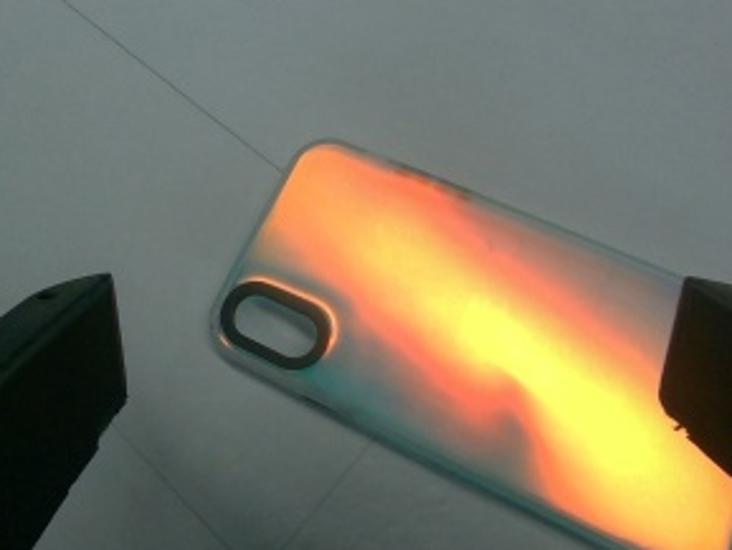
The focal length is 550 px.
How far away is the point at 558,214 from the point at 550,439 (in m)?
0.068

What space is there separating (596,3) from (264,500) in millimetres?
200

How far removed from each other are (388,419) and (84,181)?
129 millimetres

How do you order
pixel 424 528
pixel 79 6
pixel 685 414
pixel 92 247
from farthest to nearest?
pixel 79 6 → pixel 92 247 → pixel 424 528 → pixel 685 414

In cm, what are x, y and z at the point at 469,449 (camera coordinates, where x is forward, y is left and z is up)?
(15.5, -2.9, -4.8)

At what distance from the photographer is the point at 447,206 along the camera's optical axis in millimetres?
176

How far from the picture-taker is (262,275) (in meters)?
0.171

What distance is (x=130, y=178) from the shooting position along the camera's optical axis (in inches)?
7.21

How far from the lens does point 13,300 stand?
171 mm

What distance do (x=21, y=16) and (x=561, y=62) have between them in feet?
0.671

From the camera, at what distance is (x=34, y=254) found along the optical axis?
0.176 metres

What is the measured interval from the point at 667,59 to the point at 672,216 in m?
0.059

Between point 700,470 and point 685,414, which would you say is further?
point 700,470

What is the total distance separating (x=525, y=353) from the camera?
16.2cm

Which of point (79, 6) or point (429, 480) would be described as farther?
point (79, 6)

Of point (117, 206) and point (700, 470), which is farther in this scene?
point (117, 206)

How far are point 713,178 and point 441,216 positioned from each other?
0.086 m

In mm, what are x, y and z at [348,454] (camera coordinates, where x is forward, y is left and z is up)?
(156, 5, -51)

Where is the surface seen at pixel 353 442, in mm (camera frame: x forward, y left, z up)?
(157, 4, -47)

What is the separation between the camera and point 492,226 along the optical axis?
174mm

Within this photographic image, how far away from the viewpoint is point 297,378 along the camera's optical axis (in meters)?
0.161

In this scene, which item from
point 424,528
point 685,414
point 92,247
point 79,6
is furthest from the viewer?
point 79,6

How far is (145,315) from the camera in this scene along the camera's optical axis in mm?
169
